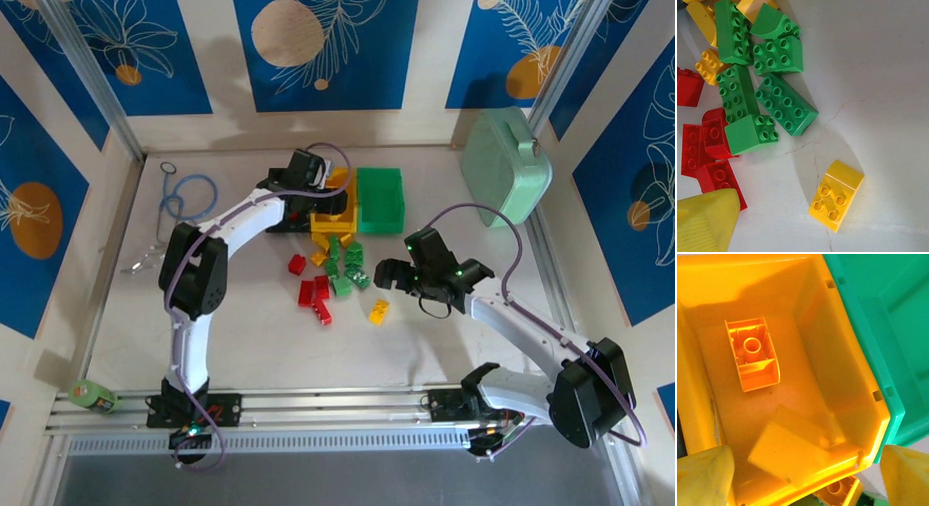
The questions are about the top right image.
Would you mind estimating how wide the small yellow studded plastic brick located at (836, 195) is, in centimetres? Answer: roughly 3.2 cm
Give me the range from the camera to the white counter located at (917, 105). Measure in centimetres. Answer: About 17.6 cm from the camera.
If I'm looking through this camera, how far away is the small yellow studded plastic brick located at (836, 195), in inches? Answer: I'd estimate 7.2 in.
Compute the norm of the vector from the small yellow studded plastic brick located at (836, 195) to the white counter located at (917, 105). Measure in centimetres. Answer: roughly 10.6 cm
